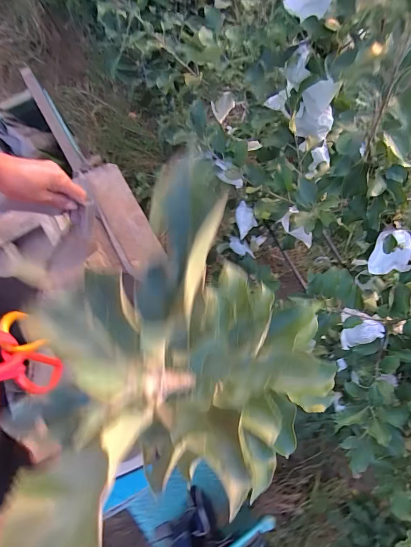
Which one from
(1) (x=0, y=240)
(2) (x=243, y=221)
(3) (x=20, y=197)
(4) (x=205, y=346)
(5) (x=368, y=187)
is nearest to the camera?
(4) (x=205, y=346)

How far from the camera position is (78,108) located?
7.656 ft

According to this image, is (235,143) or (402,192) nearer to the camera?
(402,192)

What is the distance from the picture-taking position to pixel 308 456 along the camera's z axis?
61.26 inches

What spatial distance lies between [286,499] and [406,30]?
177.3 centimetres

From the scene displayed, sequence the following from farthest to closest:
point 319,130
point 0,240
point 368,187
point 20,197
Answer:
point 0,240 > point 319,130 > point 368,187 > point 20,197

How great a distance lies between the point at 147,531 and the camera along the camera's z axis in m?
1.450

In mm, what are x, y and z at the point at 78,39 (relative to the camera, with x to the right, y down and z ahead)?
(-800, -1508, 2429)

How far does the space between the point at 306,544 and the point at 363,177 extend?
5.517ft

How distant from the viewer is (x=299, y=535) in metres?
1.417

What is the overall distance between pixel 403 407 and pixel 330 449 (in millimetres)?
1075

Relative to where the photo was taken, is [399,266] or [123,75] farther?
[123,75]

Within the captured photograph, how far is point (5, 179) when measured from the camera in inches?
18.94

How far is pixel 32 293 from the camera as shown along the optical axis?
20.85 inches

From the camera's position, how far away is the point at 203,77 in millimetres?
1274

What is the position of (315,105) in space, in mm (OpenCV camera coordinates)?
(309, -454, 913)

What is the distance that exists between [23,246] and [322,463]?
5.313ft

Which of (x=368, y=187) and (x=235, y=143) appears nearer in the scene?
(x=368, y=187)

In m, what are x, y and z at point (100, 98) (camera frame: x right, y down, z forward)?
(-0.639, -1.092, 2.300)

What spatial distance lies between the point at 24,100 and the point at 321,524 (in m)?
2.209

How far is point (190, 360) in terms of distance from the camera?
183mm

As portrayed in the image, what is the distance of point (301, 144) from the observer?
3.303 ft

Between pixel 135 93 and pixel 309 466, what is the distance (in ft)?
7.728
